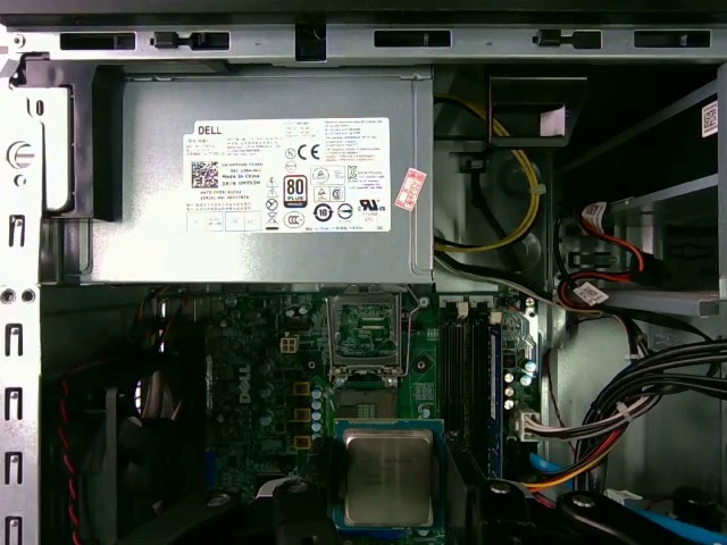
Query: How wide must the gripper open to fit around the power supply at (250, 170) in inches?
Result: 4.2 inches
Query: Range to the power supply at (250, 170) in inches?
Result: 6.6 inches
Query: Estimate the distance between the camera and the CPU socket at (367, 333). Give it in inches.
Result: 12.2 inches
